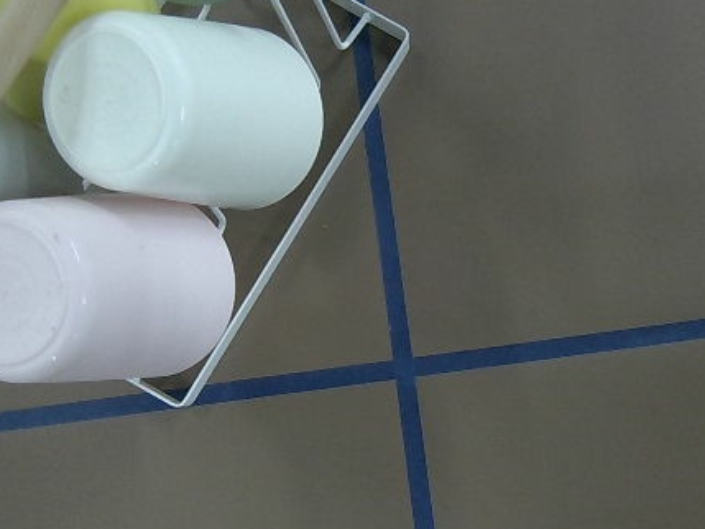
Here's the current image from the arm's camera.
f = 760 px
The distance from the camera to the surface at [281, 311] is 15.6 inches.
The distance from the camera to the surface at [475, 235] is 15.5 inches.
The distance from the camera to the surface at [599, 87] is 15.8 inches.
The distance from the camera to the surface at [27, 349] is 9.6 inches.
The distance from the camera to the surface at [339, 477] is 14.9 inches.
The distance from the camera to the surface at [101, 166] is 10.3 inches.
